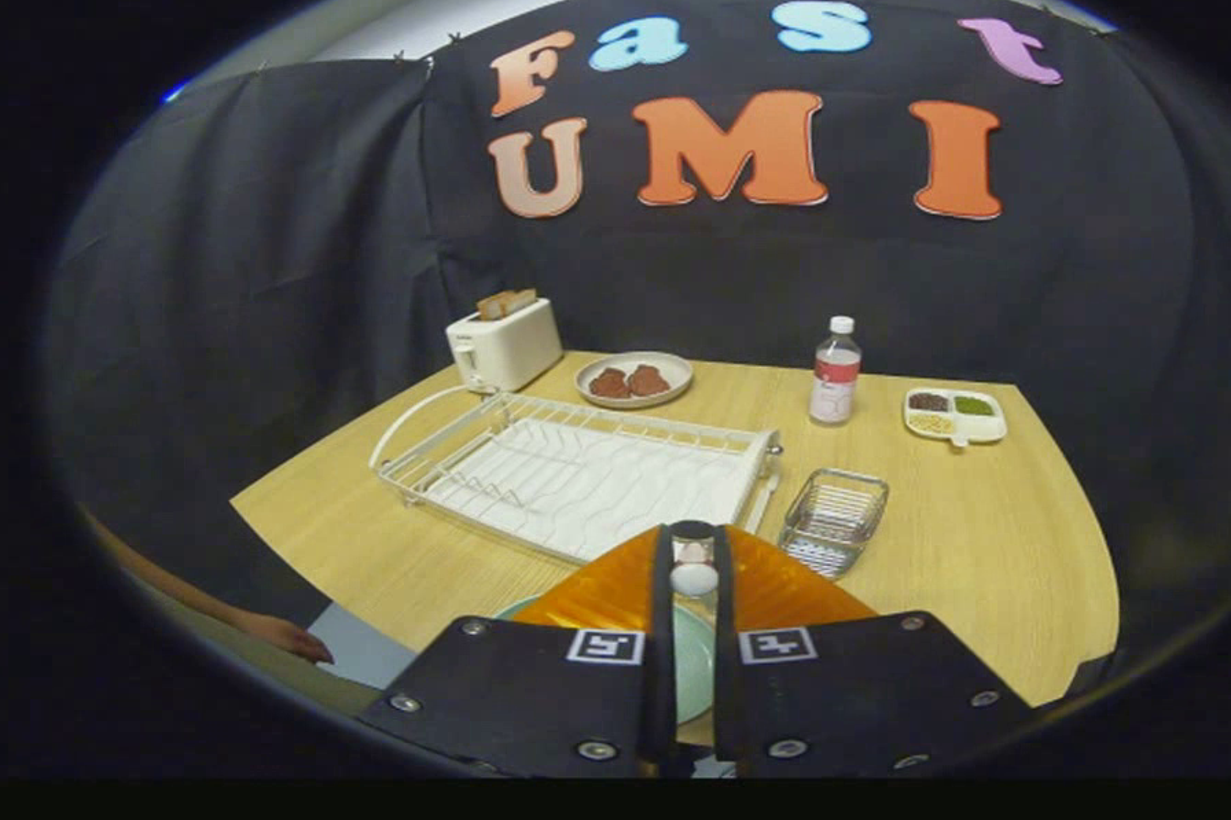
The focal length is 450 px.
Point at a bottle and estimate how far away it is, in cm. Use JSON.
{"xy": [836, 356], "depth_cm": 55.8}
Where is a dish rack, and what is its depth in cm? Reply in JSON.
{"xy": [554, 473], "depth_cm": 54.6}
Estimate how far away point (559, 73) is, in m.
0.682
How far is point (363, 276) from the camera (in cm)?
90.8
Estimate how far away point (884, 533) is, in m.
0.405
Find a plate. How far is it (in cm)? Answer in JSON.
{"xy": [676, 370], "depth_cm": 78.7}
